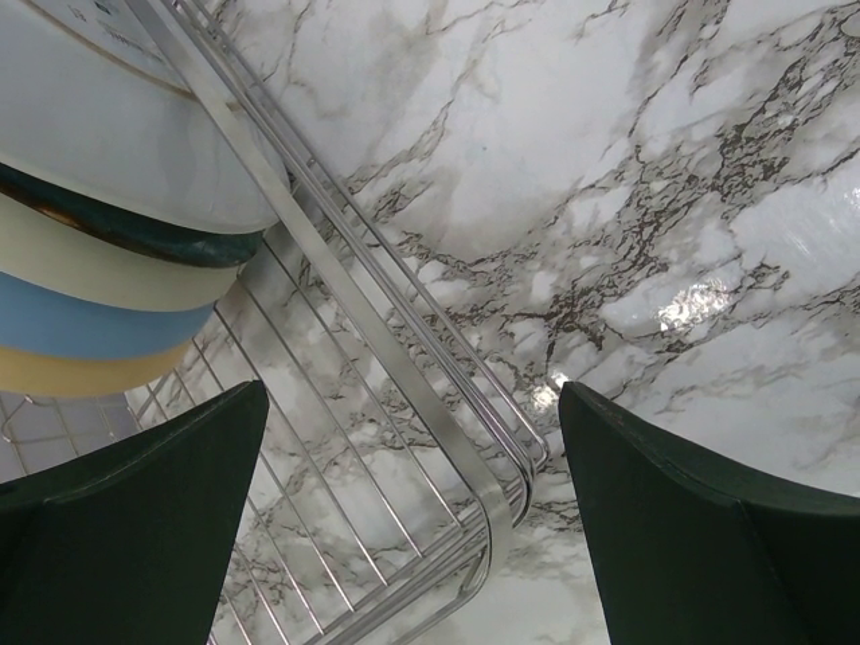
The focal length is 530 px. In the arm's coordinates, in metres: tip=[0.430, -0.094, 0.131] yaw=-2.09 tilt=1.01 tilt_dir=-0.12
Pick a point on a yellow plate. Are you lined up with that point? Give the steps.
Yellow plate: pixel (28, 372)
Where the gripper would land if lowered straight down: (419, 393)
Offset right in the picture ≈ -0.173 m
Offset up in the picture ≈ 0.002 m
Picture right, in the arm's axes = (cos(yaw), sin(yaw)) = (cos(-2.09), sin(-2.09)) = (-0.496, -0.868)
Picture up, in the arm's axes = (-sin(yaw), cos(yaw)) = (0.868, -0.496)
Move = offset right × picture right + offset up × picture up = -0.173 × (-0.496, -0.868) + 0.002 × (0.868, -0.496) = (0.088, 0.149) m
New position = tip + move = (0.430, -0.094) + (0.088, 0.149) = (0.518, 0.055) m
Distance to move = √(0.088² + 0.149²) = 0.173 m
Lined up (within 0.02 m)? 0.173 ≥ 0.02, so no
